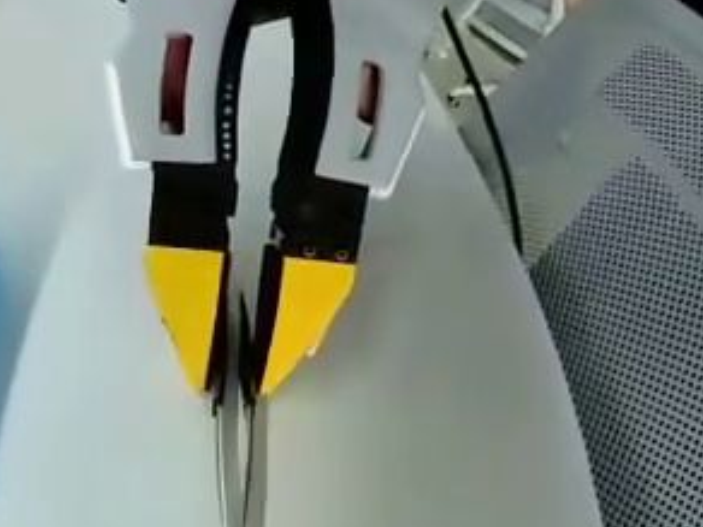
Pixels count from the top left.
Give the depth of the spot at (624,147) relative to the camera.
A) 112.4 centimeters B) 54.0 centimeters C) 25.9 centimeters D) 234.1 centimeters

C

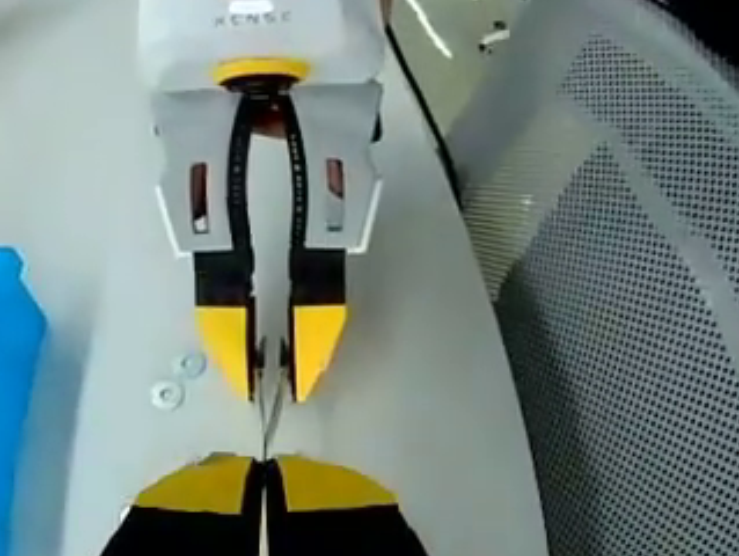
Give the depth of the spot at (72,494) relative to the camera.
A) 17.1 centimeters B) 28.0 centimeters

A

